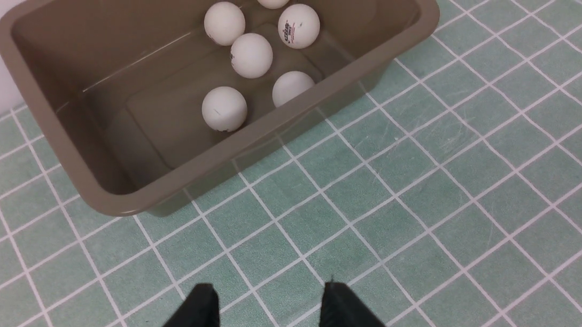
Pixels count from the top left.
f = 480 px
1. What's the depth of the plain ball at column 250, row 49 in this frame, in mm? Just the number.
440
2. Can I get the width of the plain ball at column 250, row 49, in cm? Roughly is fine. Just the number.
4
